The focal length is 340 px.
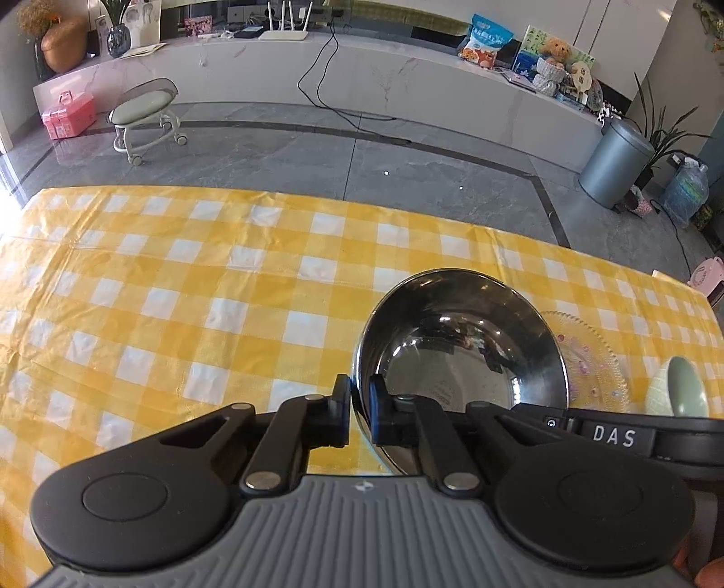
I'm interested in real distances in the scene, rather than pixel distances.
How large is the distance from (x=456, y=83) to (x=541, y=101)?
0.40 meters

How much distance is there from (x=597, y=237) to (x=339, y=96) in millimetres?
1225

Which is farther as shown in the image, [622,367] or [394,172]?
[394,172]

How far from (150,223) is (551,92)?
1.66m

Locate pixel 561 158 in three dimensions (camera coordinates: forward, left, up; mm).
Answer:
(1344, -973, 706)

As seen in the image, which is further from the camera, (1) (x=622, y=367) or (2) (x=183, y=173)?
(2) (x=183, y=173)

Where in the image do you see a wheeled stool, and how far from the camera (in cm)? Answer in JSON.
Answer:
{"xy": [145, 117], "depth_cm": 88.8}

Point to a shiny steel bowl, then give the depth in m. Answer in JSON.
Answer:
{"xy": [462, 353], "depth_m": 0.196}

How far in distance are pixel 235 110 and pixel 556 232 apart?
1.39m

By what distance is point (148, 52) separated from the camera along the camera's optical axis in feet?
3.26

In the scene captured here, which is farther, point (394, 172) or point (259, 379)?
point (394, 172)

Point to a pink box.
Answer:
[67, 112]

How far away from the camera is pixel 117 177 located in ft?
3.03

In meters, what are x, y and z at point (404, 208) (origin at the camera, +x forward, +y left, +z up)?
(0.979, -0.123, 0.282)

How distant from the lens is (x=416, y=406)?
3.98 inches

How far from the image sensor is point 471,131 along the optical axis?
1325 millimetres

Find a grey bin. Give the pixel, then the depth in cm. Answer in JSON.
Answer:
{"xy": [615, 158], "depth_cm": 109.0}

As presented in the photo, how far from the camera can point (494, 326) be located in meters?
0.20

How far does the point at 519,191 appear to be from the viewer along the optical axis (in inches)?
45.65

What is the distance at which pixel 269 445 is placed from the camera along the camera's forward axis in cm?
7.3

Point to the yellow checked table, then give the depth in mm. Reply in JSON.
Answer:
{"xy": [181, 294], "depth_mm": 253}

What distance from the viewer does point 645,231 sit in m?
1.26
